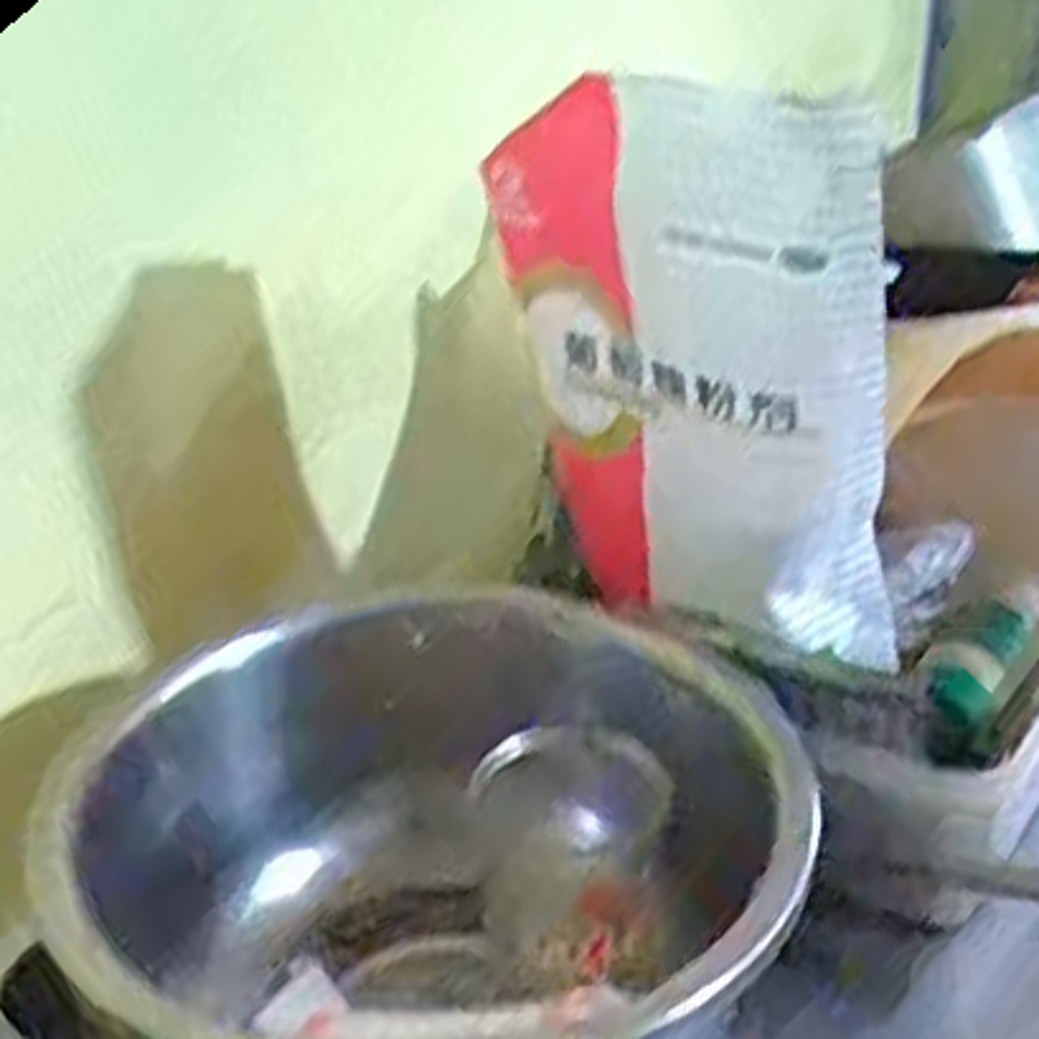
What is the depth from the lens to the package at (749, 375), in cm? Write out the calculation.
Opposite edges: (692, 83), (692, 608)
Real size parallel to the image plane ≈ 17.9 cm
Size in pixels = 608 - 83 = 525 px
Focal length ≈ 1630 px
Depth = focal length × real size / size in pixels = 1630 × 17.9 / 525 = 55.6 cm
